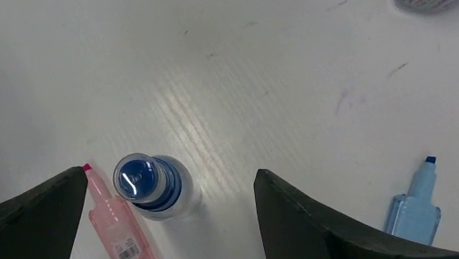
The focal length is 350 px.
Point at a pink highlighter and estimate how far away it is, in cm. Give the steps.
Pixel: (113, 220)
Edges: (107, 250), (142, 231)
Apparent size = √((142 − 107)² + (250 − 231)²) = 40 px
True size ≈ 2.6 cm
Depth = focal length × true size / apparent size = 350 × 2.6 / 40 = 22.8 cm
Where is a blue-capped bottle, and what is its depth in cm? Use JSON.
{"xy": [154, 183], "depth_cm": 12.4}
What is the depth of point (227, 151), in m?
0.248
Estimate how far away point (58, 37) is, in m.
0.282
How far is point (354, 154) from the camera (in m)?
0.238
